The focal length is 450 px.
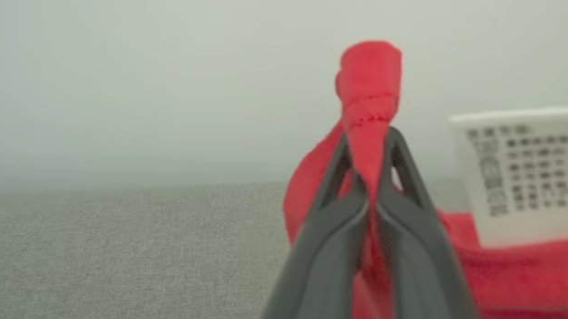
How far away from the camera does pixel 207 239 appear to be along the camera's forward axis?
14.94 inches

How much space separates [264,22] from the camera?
0.462 meters

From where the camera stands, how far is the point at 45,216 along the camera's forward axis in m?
0.393

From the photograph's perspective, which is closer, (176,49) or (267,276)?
(267,276)

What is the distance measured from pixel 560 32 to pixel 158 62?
0.470 meters

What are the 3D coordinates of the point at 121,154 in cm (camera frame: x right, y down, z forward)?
(-18.0, -0.7, 53.7)

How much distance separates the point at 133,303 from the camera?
326 millimetres

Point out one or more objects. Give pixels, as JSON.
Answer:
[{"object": "white printed care label", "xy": [552, 172]}]

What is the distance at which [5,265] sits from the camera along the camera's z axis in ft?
1.147

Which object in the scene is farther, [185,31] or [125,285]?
[185,31]

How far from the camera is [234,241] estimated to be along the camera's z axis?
379mm

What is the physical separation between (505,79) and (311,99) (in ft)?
0.824

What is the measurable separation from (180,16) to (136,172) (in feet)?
0.639

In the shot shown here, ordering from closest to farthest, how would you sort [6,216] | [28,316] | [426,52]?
[28,316], [6,216], [426,52]

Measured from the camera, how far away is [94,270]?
34.8 centimetres

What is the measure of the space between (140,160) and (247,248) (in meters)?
0.227

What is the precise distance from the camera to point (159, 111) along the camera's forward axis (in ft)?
1.688

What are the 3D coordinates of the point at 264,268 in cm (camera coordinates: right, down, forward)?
(-1.3, 8.2, 35.7)
